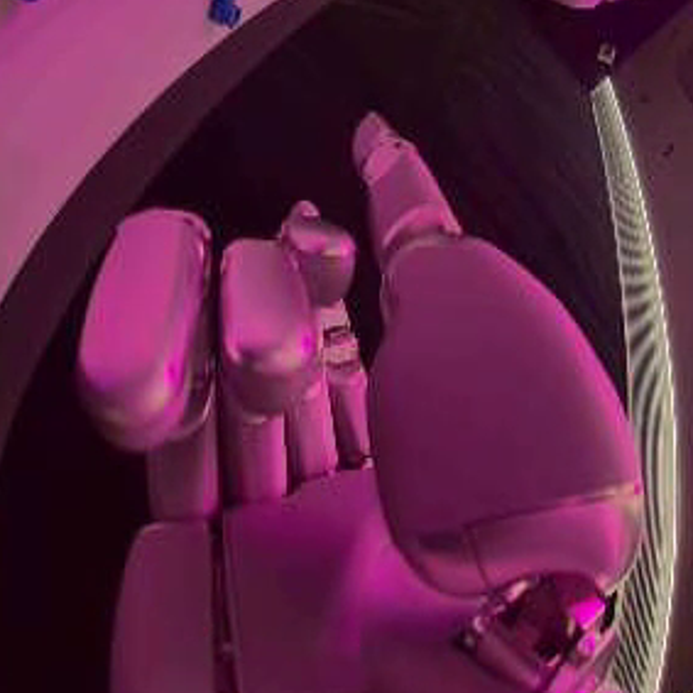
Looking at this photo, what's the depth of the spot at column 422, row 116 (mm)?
938 mm.
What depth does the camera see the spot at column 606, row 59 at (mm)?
I'd estimate 1622 mm.
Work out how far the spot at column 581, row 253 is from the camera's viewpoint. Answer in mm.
I'd say 1157 mm.
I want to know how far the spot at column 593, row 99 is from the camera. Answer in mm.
Looks like 1796 mm.
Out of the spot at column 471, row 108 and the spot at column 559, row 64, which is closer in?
The spot at column 471, row 108 is closer to the camera.
